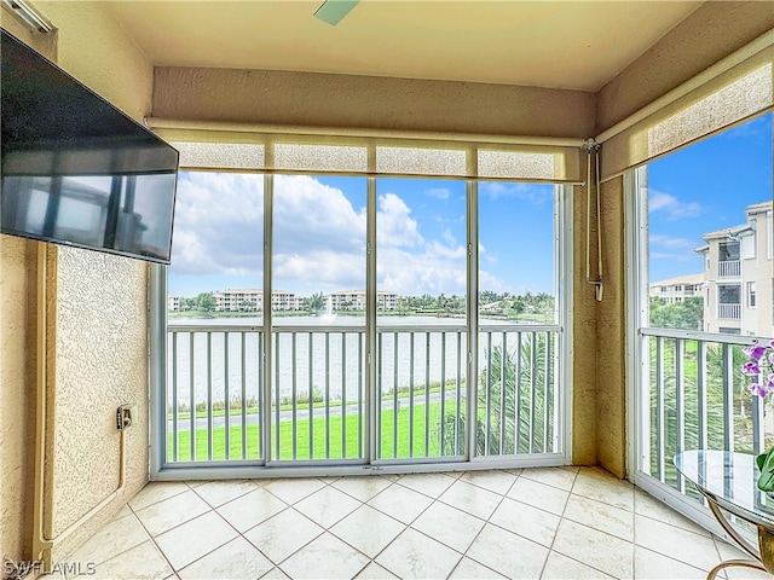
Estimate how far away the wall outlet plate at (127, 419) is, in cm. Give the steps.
Edge pixels: (126, 404), (126, 430)
Actual span ≈ 13.8 cm
Span in pixels = 430 − 404 = 26 px
Focal length ≈ 360 px
Depth = focal length × actual span / span in pixels = 360 × 13.8 / 26 = 191.1 cm
